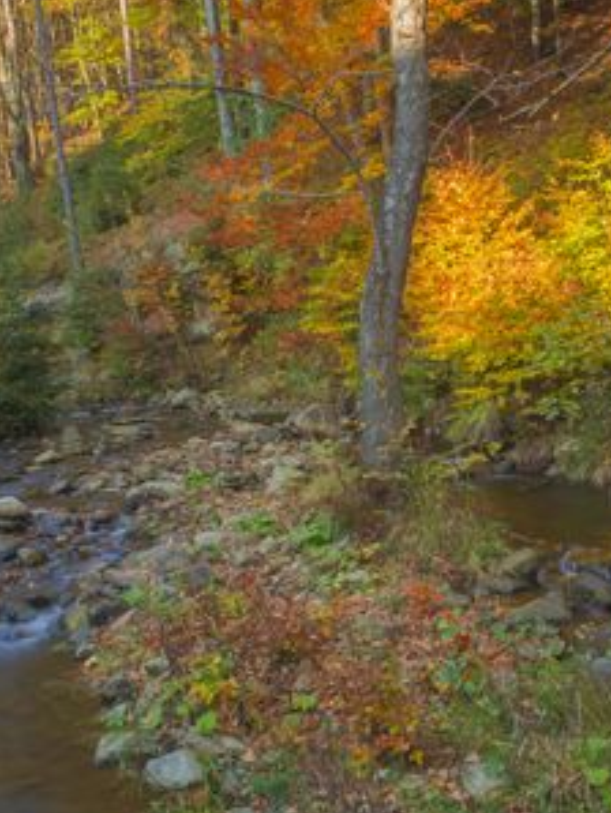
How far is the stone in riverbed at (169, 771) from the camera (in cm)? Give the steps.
Edge pixels: (142, 770), (204, 771)
Actual span ≈ 34.0 cm
Apparent span = sqrt((204 - 142)^2 + (771 - 770)^2) = 62 px
Focal length ≈ 930 px
Distance = focal length * actual span / apparent span = 930 * 34.0 / 62 = 510.0 cm
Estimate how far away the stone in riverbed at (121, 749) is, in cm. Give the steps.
Edge pixels: (94, 749), (157, 744)
Actual span ≈ 37.7 cm
Apparent span = sqrt((157 - 94)^2 + (749 - 744)^2) = 63 px
Distance = focal length * actual span / apparent span = 930 * 37.7 / 63 = 556.5 cm
